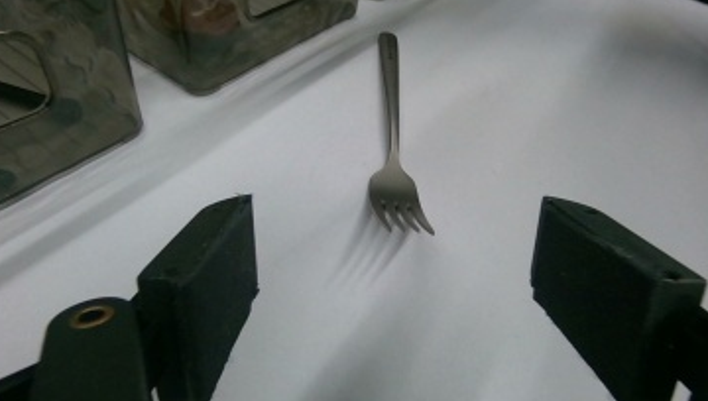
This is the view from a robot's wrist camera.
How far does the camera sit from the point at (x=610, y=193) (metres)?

~0.229 m

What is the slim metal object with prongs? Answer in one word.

Fork

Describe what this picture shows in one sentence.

A metal fork lies on a white surface between the two dark jaws of a gripper, with tinted see-through containers at the upper left.

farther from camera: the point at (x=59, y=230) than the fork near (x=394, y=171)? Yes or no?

no

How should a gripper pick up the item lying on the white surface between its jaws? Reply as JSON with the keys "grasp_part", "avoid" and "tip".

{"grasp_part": "the handle", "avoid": "the prongs", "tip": "Close the jaws across the narrow handle, low to the surface, and lift gently."}

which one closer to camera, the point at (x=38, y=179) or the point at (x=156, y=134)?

the point at (x=38, y=179)

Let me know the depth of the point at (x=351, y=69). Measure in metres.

~0.265 m

